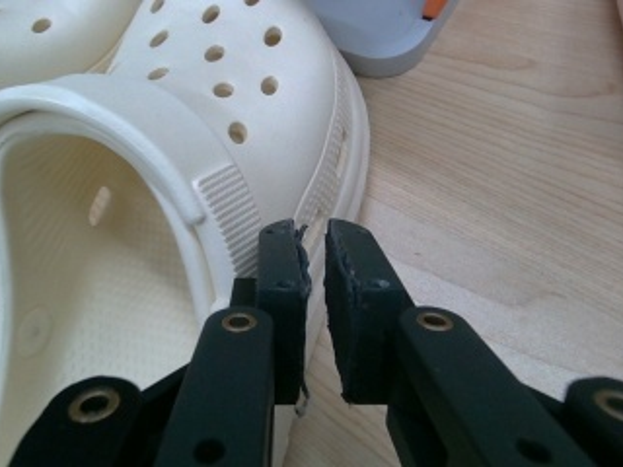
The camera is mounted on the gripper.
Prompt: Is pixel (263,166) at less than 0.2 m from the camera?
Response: yes

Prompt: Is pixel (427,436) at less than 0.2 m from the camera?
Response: yes

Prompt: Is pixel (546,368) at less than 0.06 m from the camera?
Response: no

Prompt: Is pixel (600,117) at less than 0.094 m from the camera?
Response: no

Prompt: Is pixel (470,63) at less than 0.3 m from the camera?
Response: yes

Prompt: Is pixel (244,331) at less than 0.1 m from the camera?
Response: yes

